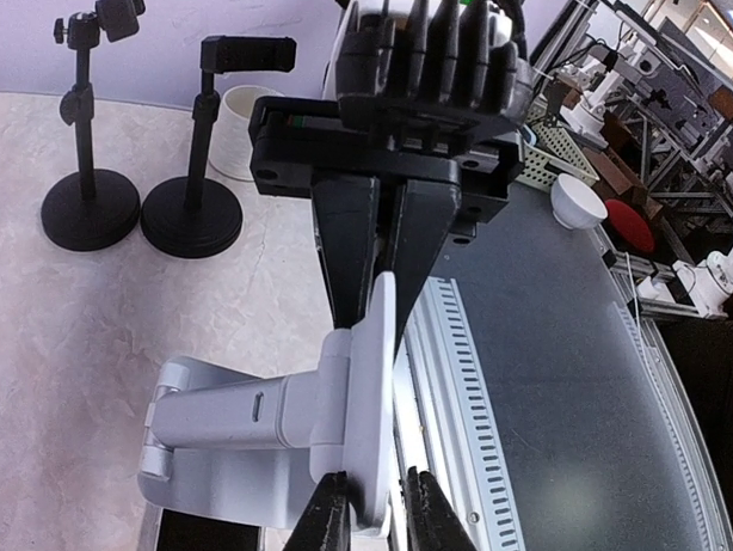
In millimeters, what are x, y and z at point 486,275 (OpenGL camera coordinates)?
(158, 0, -542)

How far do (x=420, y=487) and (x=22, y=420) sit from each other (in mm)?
328

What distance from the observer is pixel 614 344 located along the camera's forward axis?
56.2 centimetres

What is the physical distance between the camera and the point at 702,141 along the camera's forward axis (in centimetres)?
262.0

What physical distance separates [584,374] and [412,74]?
1.773 ft

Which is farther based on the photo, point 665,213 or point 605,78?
point 665,213

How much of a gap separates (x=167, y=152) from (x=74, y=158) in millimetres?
123

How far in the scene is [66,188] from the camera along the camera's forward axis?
14.40 inches

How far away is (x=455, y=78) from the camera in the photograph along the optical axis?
6.3 cm

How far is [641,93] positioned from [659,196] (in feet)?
4.07

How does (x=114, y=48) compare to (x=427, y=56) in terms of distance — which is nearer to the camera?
(x=427, y=56)

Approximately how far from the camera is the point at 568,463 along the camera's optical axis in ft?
1.30

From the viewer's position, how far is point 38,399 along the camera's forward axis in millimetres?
254

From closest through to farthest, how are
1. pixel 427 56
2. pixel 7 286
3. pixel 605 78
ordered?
pixel 427 56 < pixel 7 286 < pixel 605 78

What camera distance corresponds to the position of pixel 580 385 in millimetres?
479

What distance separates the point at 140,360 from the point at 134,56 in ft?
1.61

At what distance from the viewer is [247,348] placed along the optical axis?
36.0cm

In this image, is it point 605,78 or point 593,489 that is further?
point 605,78

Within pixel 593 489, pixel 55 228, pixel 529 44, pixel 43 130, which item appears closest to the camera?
pixel 55 228

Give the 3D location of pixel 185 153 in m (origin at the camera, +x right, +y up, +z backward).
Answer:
(-0.230, 0.155, -0.489)

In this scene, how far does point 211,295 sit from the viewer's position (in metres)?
0.38

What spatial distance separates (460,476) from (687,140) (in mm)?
4069

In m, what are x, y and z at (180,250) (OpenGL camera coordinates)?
(-0.183, 0.025, -0.389)
